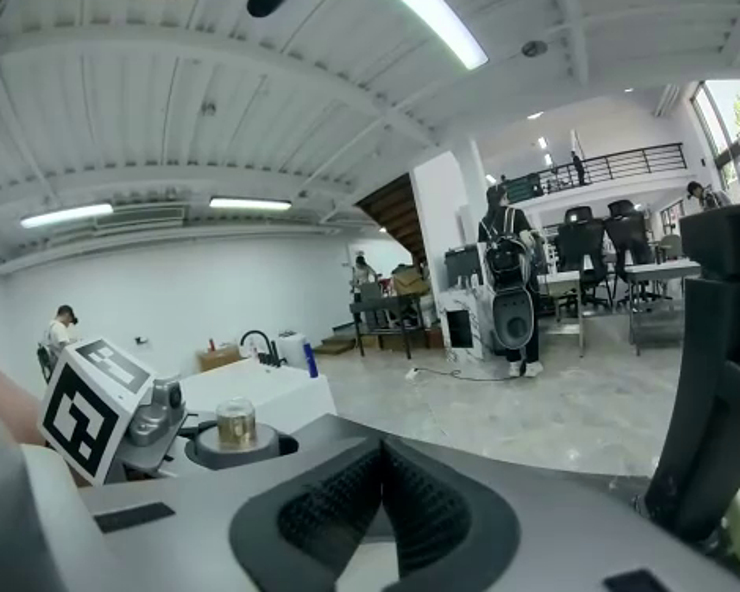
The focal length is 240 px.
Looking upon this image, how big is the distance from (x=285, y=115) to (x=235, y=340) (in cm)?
407.8

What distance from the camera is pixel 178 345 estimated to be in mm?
3822

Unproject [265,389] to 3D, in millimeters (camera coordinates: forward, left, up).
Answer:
(1314, 639, -557)

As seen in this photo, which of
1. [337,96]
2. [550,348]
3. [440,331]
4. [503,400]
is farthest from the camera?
[440,331]

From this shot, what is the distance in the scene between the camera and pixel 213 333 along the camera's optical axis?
426.2cm

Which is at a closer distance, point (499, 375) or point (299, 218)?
point (499, 375)

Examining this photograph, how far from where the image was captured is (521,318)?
6.063ft

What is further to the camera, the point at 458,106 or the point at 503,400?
the point at 458,106

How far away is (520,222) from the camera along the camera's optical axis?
1809 millimetres

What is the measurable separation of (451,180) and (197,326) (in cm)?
564.4

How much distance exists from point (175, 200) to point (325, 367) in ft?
12.277

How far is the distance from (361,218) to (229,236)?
306.0 cm

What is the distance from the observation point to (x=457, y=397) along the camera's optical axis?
1971 mm

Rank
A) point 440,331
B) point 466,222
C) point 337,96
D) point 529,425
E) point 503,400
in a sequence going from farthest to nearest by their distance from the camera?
point 466,222, point 440,331, point 337,96, point 503,400, point 529,425

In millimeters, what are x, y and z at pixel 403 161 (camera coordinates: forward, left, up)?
(3494, -512, 2121)

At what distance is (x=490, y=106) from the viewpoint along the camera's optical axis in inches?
98.92

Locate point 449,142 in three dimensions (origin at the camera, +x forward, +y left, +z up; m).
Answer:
(2.991, -1.093, 2.188)

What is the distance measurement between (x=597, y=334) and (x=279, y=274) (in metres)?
5.837

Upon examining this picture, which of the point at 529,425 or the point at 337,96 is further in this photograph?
the point at 337,96

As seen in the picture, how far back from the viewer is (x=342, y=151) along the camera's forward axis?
304.6cm

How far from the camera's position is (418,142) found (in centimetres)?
327.0

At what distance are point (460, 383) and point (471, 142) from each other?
308.6 centimetres

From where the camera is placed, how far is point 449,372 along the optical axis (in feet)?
8.386
